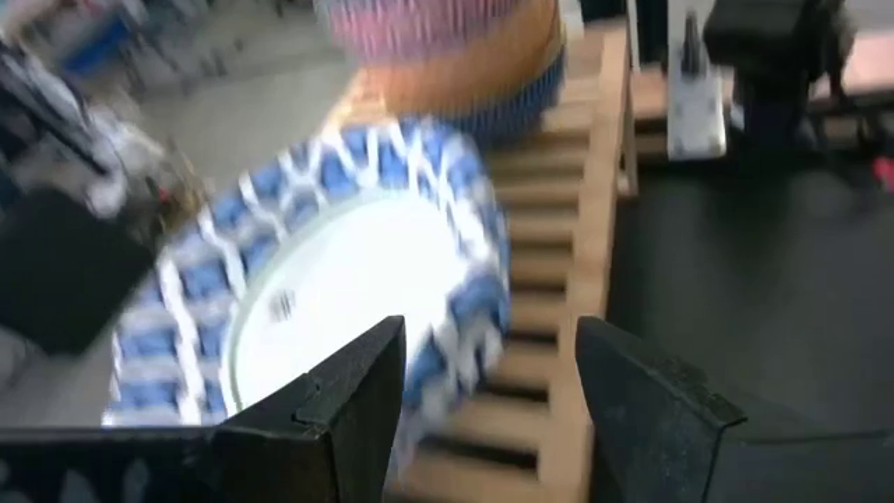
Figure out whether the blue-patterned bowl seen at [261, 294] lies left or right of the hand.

left

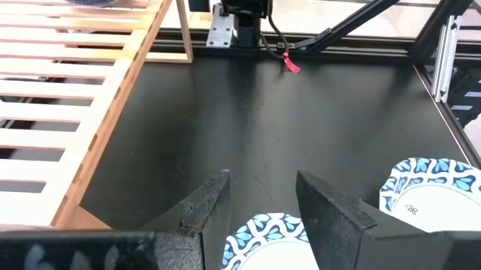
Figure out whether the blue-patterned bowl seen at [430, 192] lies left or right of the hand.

right

